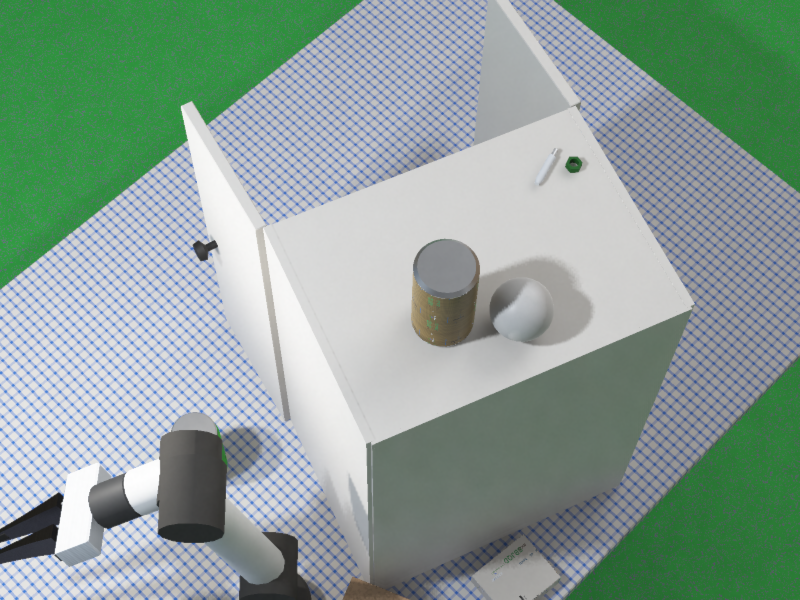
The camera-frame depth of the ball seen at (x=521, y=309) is 1.6 m.
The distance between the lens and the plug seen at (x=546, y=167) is 1.7 m.
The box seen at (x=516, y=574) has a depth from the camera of 2.0 m.
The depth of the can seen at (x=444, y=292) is 1.5 m.
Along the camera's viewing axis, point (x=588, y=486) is 2.1 m out.
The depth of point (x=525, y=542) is 2.1 m.
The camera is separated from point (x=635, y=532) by 2.8 m.
